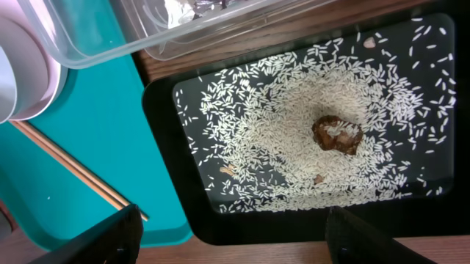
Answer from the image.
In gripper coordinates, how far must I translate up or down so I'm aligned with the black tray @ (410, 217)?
For the arm to point straight at the black tray @ (410, 217), its up/down shift in the tool frame is 3.9 inches down.
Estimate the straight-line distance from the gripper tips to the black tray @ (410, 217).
Right now, the black tray @ (410, 217) is 8.7 inches from the gripper tips.
